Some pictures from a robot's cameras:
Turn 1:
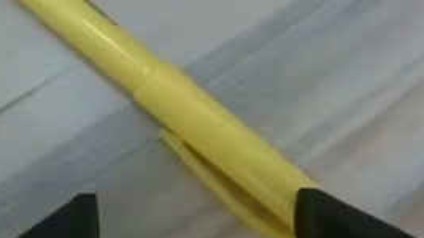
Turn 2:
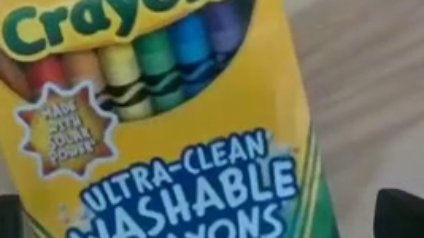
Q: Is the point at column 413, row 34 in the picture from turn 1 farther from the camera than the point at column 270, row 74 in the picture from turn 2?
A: yes
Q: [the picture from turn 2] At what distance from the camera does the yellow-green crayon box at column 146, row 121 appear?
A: 4.5 in
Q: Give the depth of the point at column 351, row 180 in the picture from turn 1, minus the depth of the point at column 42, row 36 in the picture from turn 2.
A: 1.0 in
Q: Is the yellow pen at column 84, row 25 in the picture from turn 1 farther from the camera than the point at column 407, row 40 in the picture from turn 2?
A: no
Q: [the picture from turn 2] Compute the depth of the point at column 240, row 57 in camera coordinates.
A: 4.5 in
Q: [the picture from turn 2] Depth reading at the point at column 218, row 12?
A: 4.4 in
